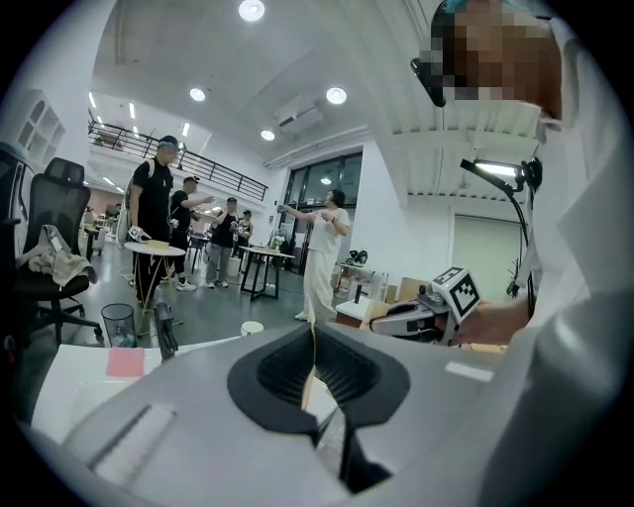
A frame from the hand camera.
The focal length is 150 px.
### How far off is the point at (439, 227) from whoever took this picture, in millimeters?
2749 millimeters

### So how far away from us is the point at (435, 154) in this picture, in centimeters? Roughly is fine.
166 centimeters

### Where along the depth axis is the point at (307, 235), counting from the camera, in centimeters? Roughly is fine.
541 centimeters

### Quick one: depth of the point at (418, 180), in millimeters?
2475 millimeters

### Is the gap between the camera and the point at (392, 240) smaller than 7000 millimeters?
yes

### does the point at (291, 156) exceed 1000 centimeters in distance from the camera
no

